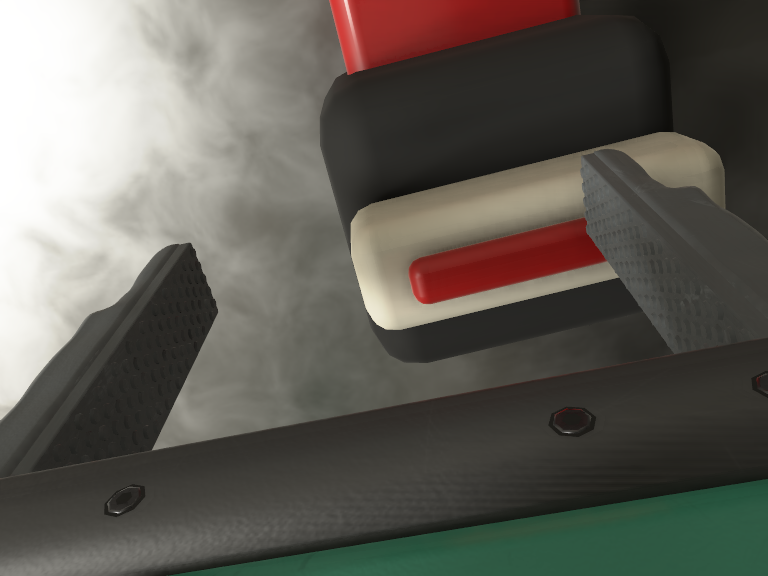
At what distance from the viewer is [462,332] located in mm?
257

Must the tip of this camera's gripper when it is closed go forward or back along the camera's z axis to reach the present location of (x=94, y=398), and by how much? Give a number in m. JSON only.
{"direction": "back", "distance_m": 0.061}

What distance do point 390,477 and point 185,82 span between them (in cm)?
41.9

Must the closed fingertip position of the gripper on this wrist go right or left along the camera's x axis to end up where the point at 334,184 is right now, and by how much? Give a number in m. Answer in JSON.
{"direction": "left", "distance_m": 0.020}

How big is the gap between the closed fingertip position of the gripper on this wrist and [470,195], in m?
0.04

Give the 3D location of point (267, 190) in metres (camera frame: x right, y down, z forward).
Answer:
(-0.084, -0.070, 0.463)

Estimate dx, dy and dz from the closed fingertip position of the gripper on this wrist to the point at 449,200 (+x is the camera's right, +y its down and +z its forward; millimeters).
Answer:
(20, -14, 26)

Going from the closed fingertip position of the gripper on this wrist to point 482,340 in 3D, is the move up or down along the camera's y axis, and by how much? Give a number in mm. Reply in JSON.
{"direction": "down", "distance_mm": 36}

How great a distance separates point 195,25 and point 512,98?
27.7 cm

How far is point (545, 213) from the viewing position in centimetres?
20.3

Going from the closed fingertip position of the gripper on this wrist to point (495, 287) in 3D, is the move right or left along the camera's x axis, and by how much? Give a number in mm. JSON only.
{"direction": "right", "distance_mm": 34}

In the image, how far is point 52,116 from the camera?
435 mm

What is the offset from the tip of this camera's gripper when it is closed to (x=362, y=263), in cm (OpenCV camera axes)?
(-0.8, 0.6, 2.4)

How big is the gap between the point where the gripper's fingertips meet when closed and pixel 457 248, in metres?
0.03

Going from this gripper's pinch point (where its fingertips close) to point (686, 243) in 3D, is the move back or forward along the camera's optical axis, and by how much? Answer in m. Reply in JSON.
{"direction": "back", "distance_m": 0.067}

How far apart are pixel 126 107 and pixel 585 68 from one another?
0.33 metres

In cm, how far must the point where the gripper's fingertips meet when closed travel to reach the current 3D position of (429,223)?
2.5

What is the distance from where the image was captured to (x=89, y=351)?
13.4 centimetres

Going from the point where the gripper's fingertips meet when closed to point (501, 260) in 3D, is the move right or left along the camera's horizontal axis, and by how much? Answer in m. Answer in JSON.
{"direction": "right", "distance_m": 0.035}

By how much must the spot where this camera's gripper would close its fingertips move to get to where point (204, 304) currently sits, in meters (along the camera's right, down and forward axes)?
(-0.053, 0.019, 0.001)
